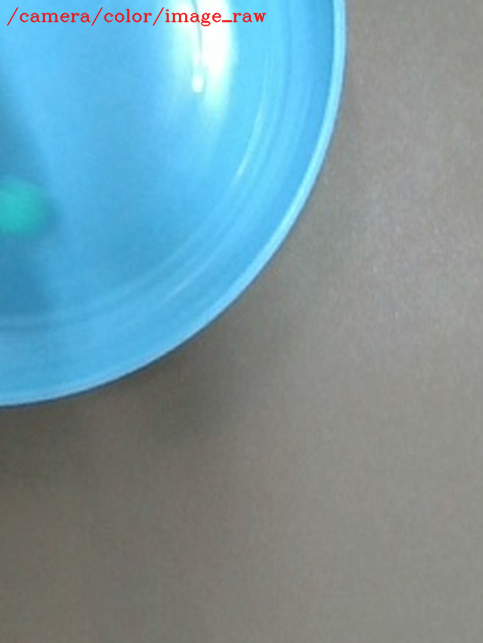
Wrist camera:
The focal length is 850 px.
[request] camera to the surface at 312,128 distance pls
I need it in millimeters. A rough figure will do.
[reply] 224 millimetres.
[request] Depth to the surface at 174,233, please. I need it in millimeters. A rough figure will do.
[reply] 240 millimetres.
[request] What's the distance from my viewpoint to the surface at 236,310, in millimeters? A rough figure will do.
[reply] 253 millimetres.
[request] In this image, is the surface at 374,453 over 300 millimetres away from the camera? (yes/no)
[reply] No.
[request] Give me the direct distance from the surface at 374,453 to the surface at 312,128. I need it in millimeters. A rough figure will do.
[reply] 97 millimetres.
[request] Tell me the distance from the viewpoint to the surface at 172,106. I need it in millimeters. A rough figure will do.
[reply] 239 millimetres.
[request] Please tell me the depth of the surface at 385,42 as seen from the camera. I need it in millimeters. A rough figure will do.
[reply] 240 millimetres.
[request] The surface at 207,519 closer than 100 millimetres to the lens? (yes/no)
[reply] No.
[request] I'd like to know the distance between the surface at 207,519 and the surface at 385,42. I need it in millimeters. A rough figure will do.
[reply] 150 millimetres.
